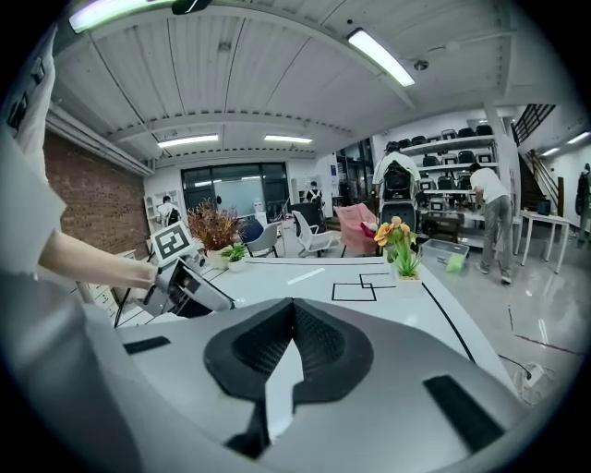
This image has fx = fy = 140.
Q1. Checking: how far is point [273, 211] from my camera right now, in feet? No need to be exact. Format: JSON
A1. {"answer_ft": 15}

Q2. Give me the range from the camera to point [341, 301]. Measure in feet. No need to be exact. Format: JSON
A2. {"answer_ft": 1}

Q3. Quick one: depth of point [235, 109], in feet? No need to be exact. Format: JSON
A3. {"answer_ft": 6}

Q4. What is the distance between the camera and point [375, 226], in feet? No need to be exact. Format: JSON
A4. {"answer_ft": 6}

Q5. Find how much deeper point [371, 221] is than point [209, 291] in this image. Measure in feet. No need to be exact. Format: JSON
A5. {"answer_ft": 6}

